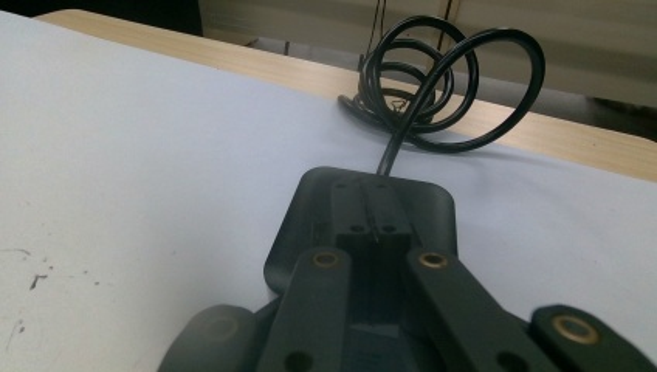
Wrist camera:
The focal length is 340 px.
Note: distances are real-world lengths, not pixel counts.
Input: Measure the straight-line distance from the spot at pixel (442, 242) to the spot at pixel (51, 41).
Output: Straight line: 47.9 centimeters.
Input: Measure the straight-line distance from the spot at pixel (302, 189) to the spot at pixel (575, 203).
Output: Straight line: 18.8 centimeters.
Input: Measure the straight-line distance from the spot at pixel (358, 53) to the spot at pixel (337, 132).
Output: Straight line: 121.7 centimeters.
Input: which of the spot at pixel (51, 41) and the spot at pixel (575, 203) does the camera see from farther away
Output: That would be the spot at pixel (51, 41).
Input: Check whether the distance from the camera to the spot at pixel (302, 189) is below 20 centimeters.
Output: yes
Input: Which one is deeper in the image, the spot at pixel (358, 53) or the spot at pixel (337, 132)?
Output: The spot at pixel (358, 53) is the farther one.
